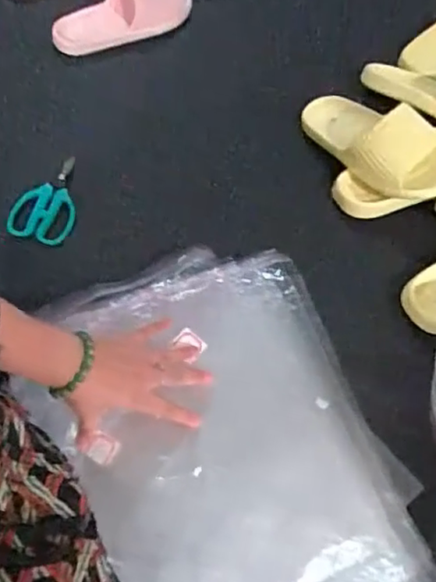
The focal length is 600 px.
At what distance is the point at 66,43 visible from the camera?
0.958m

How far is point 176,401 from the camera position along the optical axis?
25.57 inches

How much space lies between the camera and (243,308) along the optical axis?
72.6 centimetres

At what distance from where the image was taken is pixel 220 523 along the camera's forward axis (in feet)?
2.023

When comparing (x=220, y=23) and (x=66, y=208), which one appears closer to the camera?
(x=66, y=208)

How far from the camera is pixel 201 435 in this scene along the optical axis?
66.3 cm

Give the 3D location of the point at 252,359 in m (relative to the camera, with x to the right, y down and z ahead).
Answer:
(0.040, 0.080, 0.701)

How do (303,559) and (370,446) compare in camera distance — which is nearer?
(303,559)

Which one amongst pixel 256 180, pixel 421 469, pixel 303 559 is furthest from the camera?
pixel 256 180

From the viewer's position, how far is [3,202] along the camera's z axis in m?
1.553

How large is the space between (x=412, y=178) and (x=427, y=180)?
0.019 meters

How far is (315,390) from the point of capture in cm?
68.5

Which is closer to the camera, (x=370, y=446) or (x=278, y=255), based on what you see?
(x=370, y=446)

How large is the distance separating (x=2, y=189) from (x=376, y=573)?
1.288m

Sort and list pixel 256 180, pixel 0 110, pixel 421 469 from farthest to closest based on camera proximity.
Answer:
pixel 0 110, pixel 256 180, pixel 421 469

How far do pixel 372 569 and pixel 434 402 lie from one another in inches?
7.36

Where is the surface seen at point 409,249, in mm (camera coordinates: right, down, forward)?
(251, -54, 792)

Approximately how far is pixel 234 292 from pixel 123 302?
136 millimetres

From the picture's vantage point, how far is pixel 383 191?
0.786 meters

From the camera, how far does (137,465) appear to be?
64.2 cm

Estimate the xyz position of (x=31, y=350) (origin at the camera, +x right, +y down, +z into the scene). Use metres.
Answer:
(-0.167, 0.053, 0.530)

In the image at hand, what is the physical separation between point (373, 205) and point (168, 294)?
296 mm

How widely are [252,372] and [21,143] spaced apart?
3.212ft
